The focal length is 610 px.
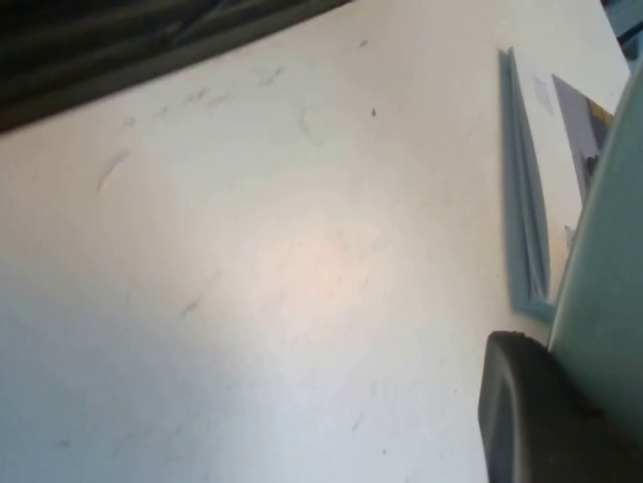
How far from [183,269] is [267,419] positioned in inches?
2.99

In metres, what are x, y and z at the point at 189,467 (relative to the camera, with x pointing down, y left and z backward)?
(0.086, 0.050, -0.243)

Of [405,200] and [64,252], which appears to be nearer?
[64,252]

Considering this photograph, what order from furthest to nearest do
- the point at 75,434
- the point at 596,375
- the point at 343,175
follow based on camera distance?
the point at 343,175 > the point at 75,434 > the point at 596,375

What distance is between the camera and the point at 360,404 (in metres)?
0.303

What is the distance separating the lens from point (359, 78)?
1.206 feet

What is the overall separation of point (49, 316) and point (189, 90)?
0.417 feet

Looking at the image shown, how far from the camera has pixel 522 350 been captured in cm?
10.4

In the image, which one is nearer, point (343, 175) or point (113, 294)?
point (113, 294)

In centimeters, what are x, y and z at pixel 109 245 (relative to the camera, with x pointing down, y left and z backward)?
(-0.2, 8.4, -24.9)

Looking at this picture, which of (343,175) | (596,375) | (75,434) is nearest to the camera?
(596,375)

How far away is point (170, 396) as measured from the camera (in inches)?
9.69

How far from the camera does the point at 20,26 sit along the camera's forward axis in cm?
24.0

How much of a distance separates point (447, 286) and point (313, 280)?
0.324 ft

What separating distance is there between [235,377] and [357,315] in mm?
79

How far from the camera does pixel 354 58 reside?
370 millimetres

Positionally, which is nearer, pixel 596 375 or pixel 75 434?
pixel 596 375

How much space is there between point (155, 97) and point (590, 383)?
237 mm

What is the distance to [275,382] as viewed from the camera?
27.8 cm

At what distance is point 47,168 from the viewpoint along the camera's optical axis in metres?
0.243

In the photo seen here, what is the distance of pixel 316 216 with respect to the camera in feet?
1.046

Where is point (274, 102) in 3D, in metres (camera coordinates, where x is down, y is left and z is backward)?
(-0.078, 0.021, -0.324)

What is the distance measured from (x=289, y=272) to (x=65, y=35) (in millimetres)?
141
